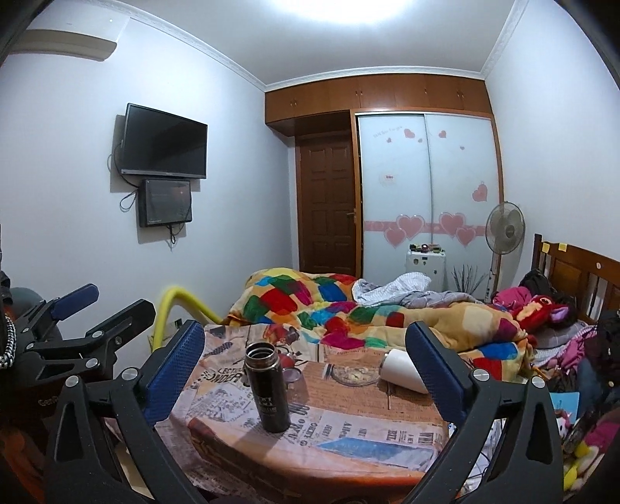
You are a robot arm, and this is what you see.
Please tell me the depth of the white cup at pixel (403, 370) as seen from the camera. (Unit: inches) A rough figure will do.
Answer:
18
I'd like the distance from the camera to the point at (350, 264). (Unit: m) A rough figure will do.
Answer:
3.06
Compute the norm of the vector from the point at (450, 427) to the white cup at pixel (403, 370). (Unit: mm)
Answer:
184
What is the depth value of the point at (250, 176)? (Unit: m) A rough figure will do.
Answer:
2.29
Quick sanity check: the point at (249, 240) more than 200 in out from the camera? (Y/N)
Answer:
N
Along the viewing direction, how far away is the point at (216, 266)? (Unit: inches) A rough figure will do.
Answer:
74
